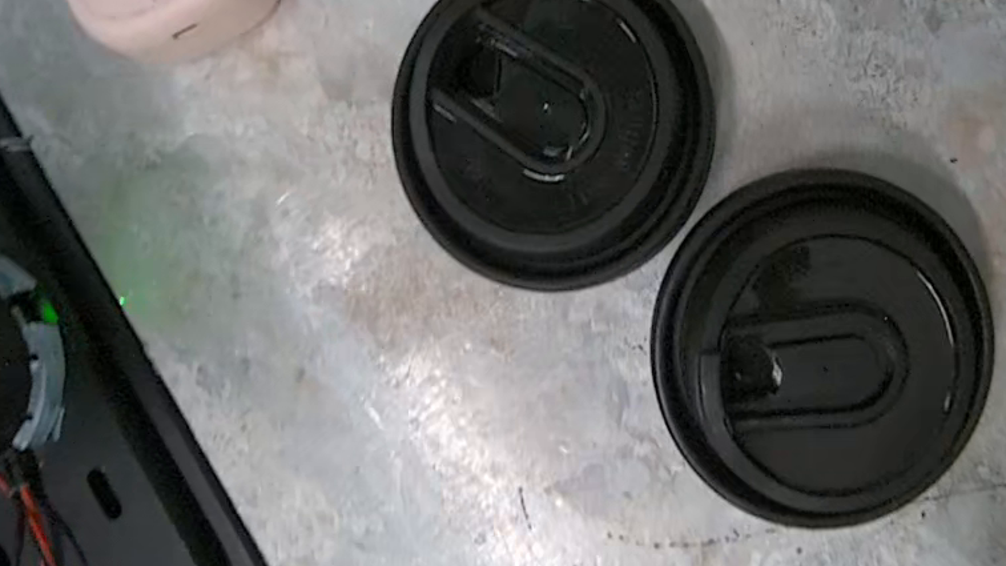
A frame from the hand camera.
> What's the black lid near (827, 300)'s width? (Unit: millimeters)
I'd put it at 87 mm.
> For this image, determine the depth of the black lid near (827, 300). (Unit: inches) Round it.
Close to 9 in.
